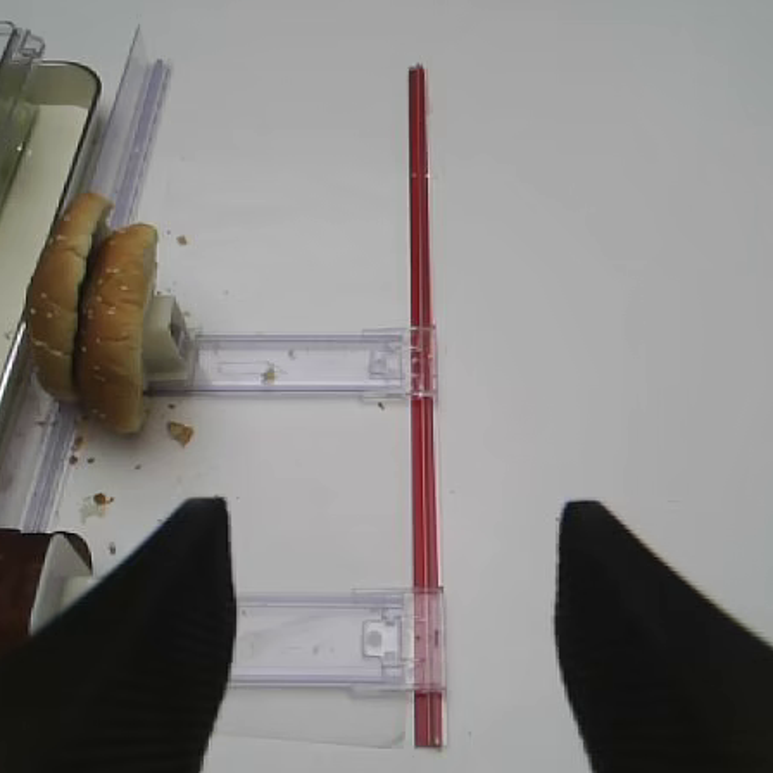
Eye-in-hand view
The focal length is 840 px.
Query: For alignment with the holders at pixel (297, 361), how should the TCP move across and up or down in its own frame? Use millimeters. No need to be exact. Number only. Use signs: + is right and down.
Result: [-35, 50]
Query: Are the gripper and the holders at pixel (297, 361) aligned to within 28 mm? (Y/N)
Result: N
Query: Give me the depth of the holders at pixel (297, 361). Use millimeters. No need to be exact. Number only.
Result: 310
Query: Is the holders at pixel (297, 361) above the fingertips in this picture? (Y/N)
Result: Y
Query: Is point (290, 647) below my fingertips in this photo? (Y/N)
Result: Y
